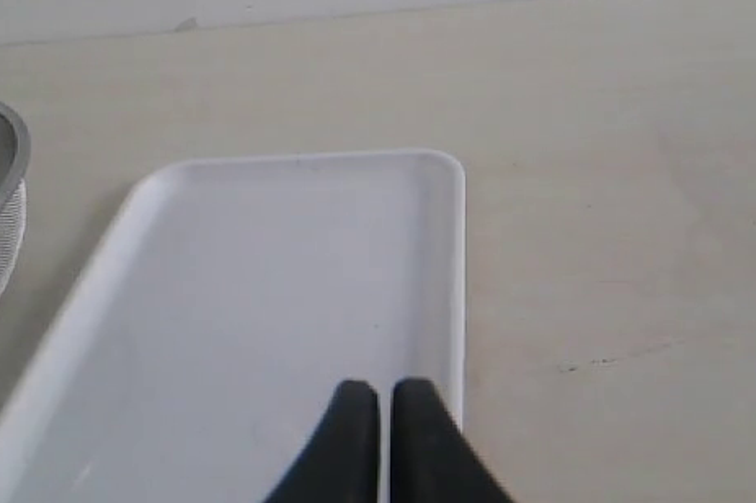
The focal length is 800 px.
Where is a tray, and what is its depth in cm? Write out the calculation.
Position in the image: (247, 335)
Endpoints: (30, 362), (465, 368)
Size in the image = sqrt((465 - 30)^2 + (368 - 362)^2) = 435 px
Real size: about 19.1 cm
Distance from the camera = focal length * real size / size in the image = 800 * 19.1 / 435 = 35.1 cm
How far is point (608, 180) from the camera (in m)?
0.431
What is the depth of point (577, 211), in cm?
41.5
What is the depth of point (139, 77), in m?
0.590
